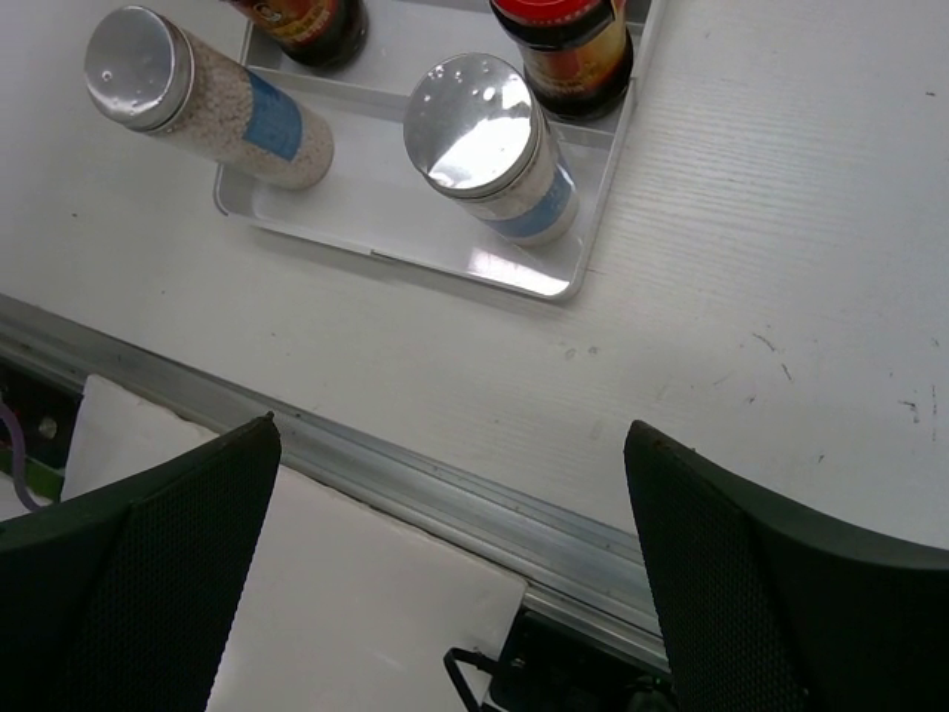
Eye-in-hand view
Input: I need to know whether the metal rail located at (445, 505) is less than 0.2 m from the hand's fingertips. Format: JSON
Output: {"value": false}
